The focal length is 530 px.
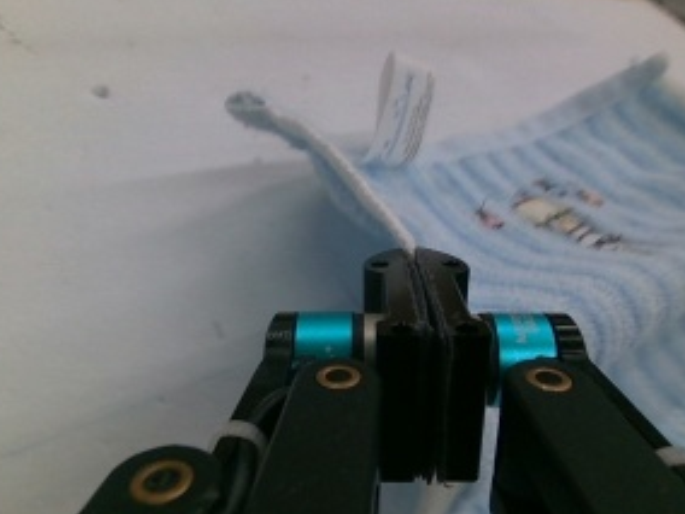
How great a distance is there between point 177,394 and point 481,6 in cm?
33.0

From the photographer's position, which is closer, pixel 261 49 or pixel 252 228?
pixel 252 228

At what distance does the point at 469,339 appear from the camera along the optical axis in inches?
2.99

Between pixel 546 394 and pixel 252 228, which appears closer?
pixel 546 394

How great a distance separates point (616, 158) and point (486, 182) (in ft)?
0.251

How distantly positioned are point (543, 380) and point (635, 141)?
0.723 feet

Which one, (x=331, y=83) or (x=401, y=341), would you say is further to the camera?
(x=331, y=83)

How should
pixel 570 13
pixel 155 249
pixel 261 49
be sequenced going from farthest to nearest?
pixel 570 13 > pixel 261 49 > pixel 155 249

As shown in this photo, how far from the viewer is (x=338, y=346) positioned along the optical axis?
80 mm

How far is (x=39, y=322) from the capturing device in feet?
0.426

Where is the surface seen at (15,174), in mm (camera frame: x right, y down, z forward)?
(-95, -24, 155)

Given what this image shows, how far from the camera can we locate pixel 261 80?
0.726 feet

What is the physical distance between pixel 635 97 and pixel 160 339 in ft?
0.827

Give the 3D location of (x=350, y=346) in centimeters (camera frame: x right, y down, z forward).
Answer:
(0.1, 1.4, 8.0)

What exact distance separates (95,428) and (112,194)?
7.3cm

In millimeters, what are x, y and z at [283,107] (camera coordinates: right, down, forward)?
(-24, -60, 214)

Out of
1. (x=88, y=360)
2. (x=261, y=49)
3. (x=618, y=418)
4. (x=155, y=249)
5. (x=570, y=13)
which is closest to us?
(x=618, y=418)

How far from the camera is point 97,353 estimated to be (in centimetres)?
12.9

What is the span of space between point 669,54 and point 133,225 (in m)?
0.454

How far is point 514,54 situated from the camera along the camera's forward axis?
32.2cm

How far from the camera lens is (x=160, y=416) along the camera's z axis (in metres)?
0.124

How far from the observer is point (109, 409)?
0.401ft

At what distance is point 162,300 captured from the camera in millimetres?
144
